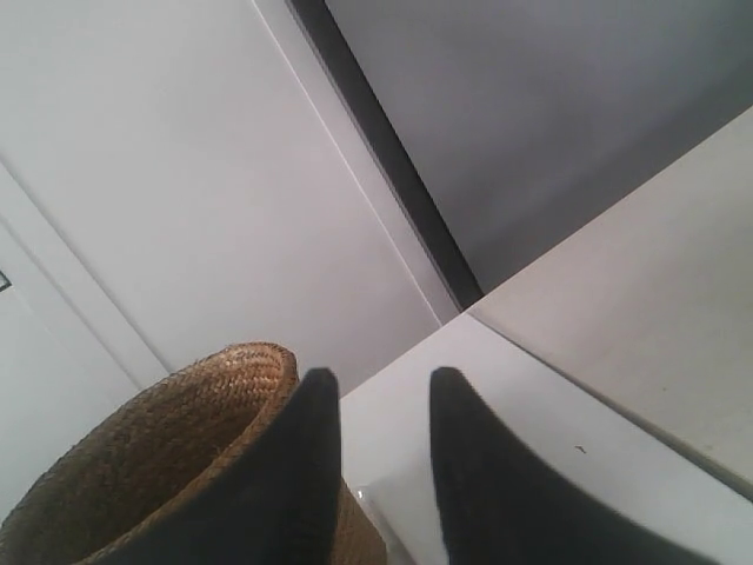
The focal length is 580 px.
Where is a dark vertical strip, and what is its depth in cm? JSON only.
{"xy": [388, 154], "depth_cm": 120.3}
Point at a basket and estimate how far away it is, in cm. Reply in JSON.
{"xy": [154, 460], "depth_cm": 60.4}
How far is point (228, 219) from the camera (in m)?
1.199
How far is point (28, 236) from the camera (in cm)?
113.6
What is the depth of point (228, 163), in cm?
116.4
